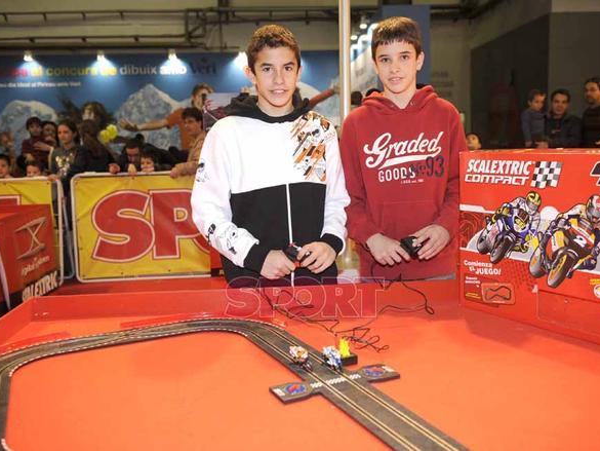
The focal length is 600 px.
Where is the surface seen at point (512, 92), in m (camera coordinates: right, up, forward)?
(3.89, 2.42, 10.95)

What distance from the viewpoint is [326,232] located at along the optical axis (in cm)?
196

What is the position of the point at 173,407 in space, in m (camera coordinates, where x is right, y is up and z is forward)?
(-0.24, -0.34, 1.15)

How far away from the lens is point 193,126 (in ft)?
20.6

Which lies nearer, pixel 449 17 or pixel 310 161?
pixel 310 161

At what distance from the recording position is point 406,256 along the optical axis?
74.3 inches

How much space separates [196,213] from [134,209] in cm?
405

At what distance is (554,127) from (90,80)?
8266 mm

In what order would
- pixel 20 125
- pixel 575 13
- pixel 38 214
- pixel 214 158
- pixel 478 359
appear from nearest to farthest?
pixel 478 359 < pixel 214 158 < pixel 38 214 < pixel 575 13 < pixel 20 125

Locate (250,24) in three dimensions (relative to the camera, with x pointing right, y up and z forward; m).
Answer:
(-0.96, 3.92, 11.75)

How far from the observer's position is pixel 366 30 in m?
8.49

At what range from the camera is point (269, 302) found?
1746mm

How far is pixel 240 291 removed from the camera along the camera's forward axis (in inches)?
68.8

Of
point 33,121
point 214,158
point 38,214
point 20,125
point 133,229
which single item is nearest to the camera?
point 214,158

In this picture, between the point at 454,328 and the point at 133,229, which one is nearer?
the point at 454,328

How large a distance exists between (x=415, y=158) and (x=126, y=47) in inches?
413

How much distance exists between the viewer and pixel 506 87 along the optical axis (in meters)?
11.1

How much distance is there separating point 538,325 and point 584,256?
229 mm

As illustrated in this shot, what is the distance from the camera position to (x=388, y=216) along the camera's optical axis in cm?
210

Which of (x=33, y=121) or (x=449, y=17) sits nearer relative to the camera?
(x=33, y=121)

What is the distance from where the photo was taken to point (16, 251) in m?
4.04

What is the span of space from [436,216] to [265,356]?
3.21 feet

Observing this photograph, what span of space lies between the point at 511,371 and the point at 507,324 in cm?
33
